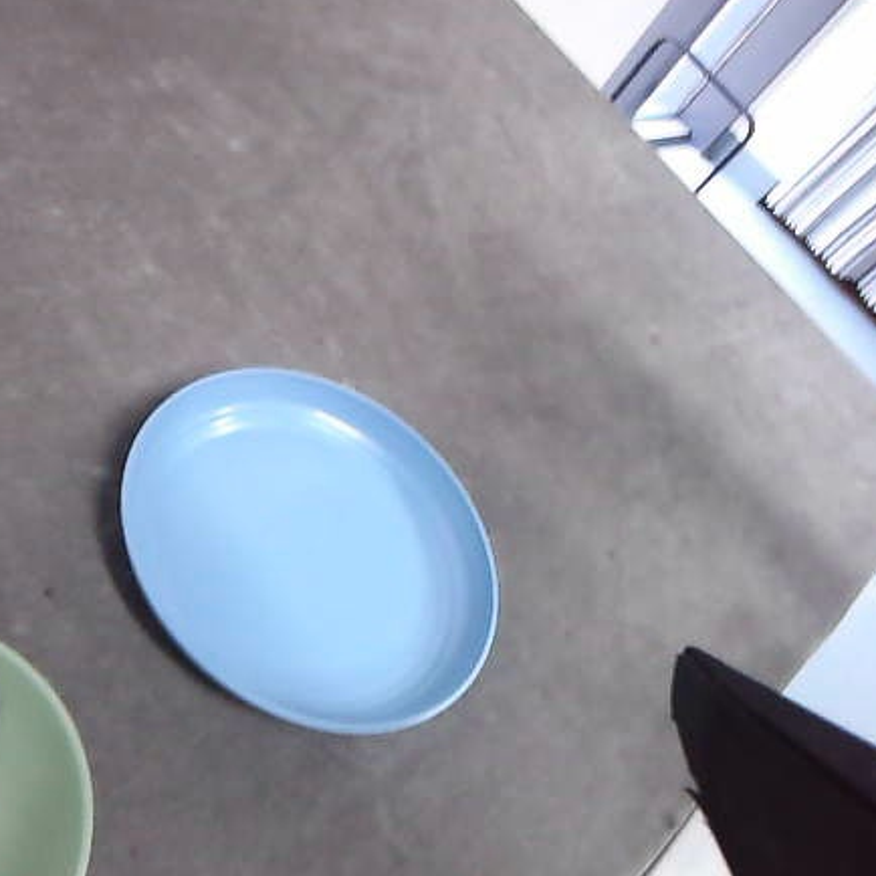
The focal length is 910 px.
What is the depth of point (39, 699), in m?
0.315
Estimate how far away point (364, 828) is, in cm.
39.3
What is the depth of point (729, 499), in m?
0.672
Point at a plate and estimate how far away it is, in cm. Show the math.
Position in the image: (311, 554)
Opposite edges: (162, 404), (457, 698)
Size in pixels = sqrt((457 - 162)^2 + (698 - 404)^2) = 416 px
Physical size ≈ 19.7 cm
Depth = focal length * physical size / size in pixels = 910 * 19.7 / 416 = 43.1 cm
